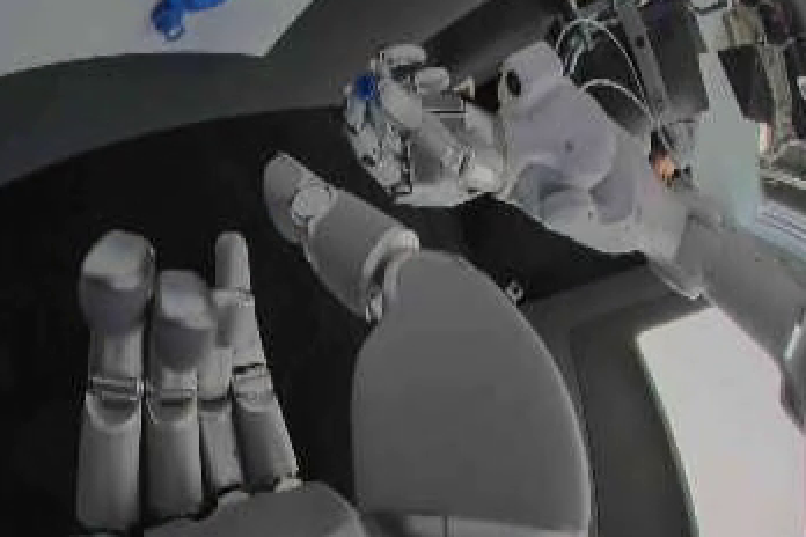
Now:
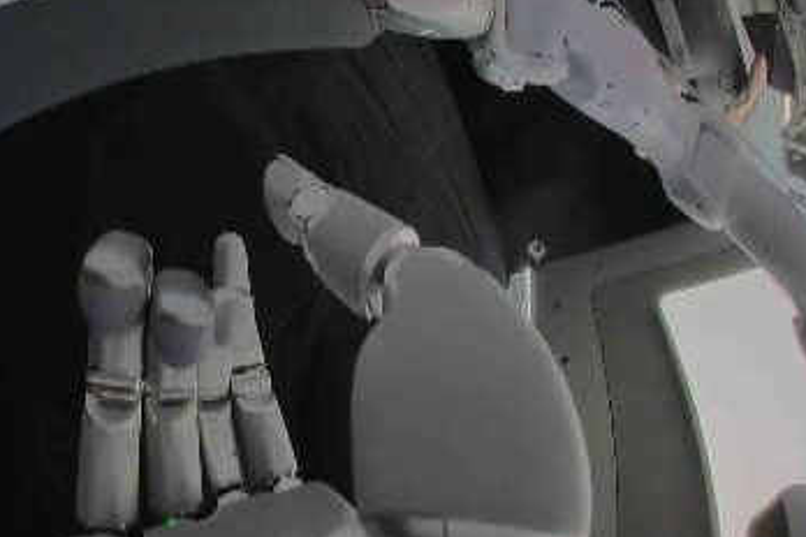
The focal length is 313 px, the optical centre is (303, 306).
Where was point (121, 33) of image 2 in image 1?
[76, 113]
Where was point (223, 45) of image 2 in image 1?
[190, 114]
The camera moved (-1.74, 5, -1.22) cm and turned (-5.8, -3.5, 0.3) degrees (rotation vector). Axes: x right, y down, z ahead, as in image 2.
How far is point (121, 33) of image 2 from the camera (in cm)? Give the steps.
Same point in image 1: (76, 113)
Lens distortion: too large to triangulate
Depth ≈ 22.3 cm
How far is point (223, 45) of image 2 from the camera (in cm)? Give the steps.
Same point in image 1: (190, 114)
Lens distortion: too large to triangulate
Depth ≈ 36.5 cm
